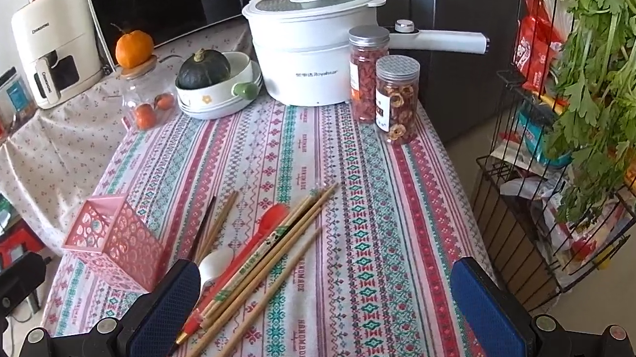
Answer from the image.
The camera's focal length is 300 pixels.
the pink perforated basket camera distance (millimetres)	230
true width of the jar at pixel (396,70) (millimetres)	55
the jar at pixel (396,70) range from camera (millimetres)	351
